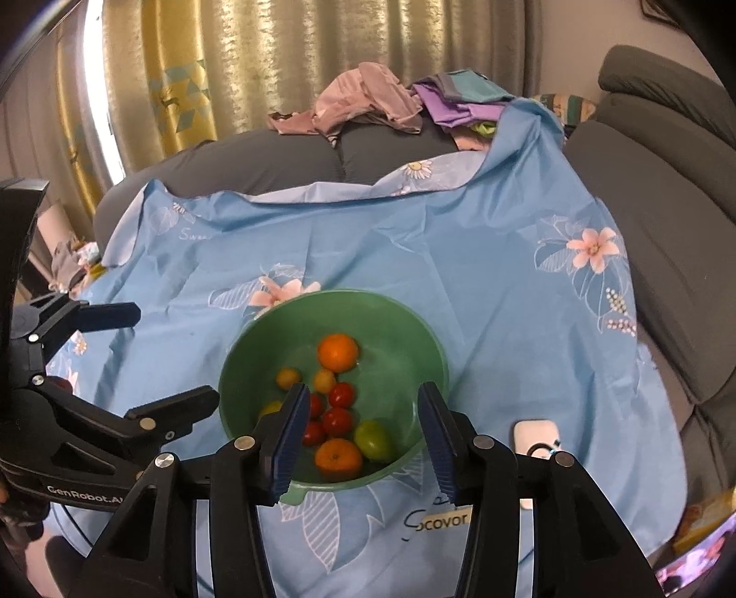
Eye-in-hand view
Input: Give me the depth of pixel (354, 398). [inches] Digits only.
Output: 11.7
Input: ok so pixel (302, 547) and pixel (550, 207), which one is further away from the camera in this shot
Output: pixel (550, 207)
Input: What depth does the camera see pixel (331, 317) at? [inches] Digits only.
Output: 12.6
Input: Need to know how much deeper pixel (218, 329) is than pixel (564, 409). [inches] Digits only.
Output: 4.3
Input: what depth is pixel (156, 229) at
[inches] Digits only.
Output: 20.9
